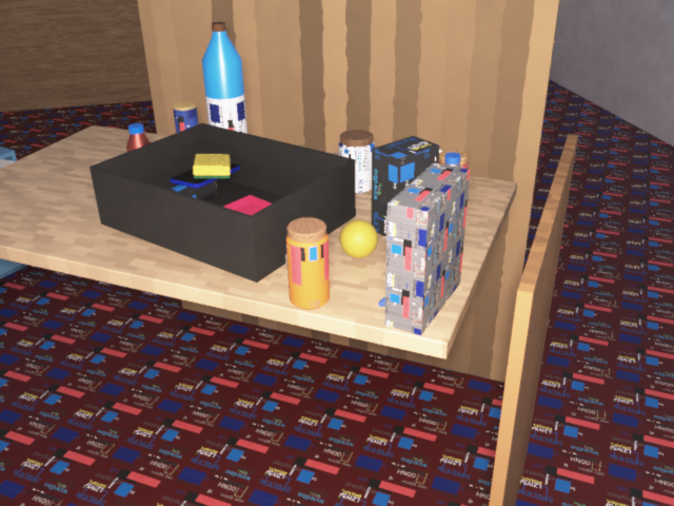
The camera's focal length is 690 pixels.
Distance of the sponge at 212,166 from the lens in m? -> Its depth is about 1.34 m.
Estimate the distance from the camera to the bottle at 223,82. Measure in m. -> About 1.53 m from the camera.
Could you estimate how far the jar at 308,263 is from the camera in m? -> Approximately 1.04 m.
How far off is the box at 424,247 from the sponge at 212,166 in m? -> Roughly 0.56 m.
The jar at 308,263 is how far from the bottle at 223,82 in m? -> About 0.66 m apart.
